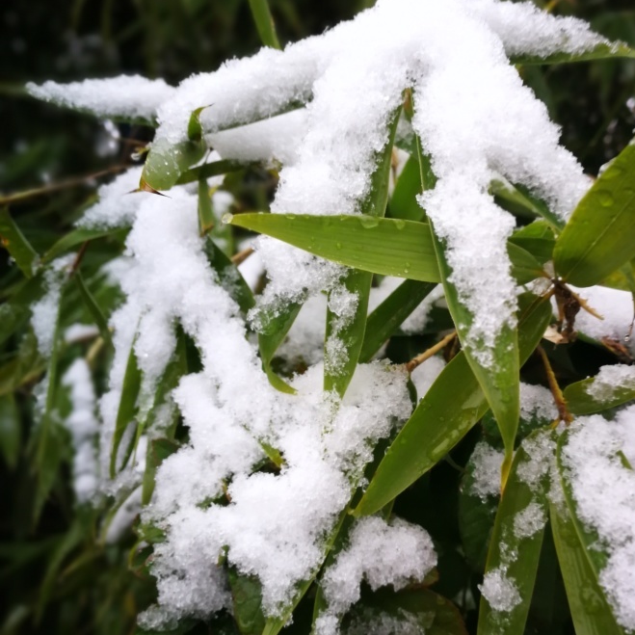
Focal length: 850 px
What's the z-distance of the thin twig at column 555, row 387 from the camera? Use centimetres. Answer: About 24.3cm
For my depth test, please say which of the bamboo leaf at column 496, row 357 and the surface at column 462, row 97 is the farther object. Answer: The surface at column 462, row 97
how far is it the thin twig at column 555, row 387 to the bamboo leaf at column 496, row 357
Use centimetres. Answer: About 4.0cm
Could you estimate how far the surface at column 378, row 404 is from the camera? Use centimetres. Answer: About 25.3cm
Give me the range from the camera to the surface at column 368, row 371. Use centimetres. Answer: About 26.0cm
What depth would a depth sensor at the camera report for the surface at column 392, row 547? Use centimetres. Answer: About 24.9cm
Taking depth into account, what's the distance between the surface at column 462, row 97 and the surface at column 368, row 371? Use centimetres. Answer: About 8.5cm
